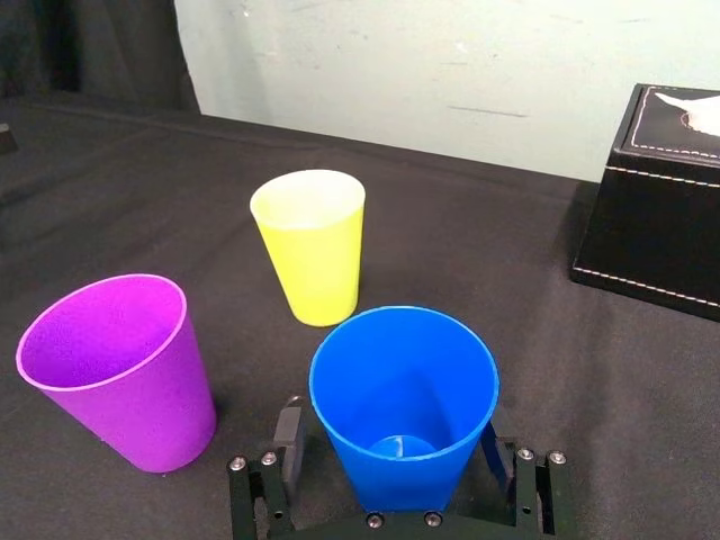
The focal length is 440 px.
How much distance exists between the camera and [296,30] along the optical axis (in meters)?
0.754

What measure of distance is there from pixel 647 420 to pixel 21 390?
34.5cm

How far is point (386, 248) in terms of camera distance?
0.344 m

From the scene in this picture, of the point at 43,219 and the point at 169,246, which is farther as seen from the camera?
the point at 43,219

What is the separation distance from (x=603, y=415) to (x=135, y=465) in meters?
0.232

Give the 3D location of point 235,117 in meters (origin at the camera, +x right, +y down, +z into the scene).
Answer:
(-0.276, -0.343, 0.949)

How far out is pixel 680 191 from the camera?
0.772 ft

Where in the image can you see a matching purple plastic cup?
[118,372]

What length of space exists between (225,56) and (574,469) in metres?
0.922

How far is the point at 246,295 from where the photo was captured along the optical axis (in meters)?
0.311

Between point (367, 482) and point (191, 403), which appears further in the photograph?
point (191, 403)

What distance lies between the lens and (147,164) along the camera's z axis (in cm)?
48.5

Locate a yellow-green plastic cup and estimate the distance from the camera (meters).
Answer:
[312,249], 0.233 meters

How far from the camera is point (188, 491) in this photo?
206mm

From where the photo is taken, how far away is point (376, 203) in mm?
395

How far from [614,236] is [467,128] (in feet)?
1.582

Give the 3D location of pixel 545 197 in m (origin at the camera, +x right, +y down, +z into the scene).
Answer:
(0.158, -0.070, 0.386)

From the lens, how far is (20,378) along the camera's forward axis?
0.866 feet

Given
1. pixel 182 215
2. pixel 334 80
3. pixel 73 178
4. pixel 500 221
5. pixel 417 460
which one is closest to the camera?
pixel 417 460
